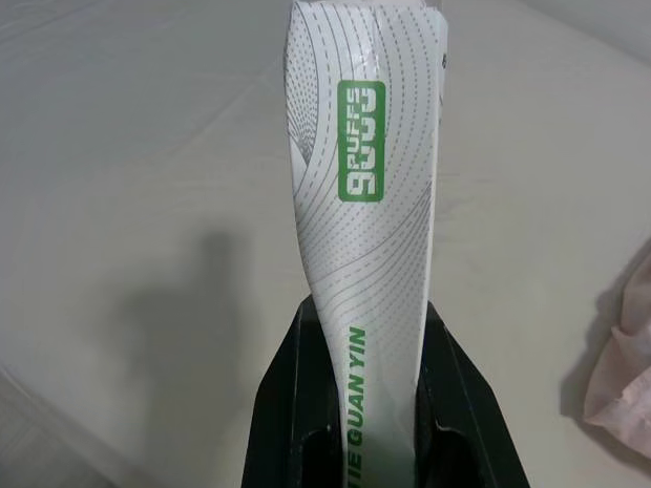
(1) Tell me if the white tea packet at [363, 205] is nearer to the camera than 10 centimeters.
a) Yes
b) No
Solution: a
